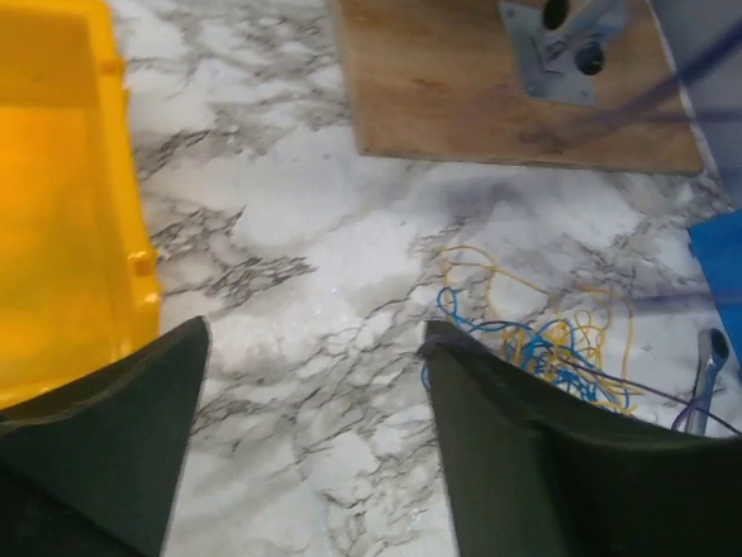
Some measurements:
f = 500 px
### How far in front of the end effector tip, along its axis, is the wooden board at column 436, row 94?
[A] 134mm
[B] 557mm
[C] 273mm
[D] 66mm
C

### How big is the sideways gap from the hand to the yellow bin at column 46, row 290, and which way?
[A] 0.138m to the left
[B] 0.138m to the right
A

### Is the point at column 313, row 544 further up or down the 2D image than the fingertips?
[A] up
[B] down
B

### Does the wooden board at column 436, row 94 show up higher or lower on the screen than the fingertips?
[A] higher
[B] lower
A

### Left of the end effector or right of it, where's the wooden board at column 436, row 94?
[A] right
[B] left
A

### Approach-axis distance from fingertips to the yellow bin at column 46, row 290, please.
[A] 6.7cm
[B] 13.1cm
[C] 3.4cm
A

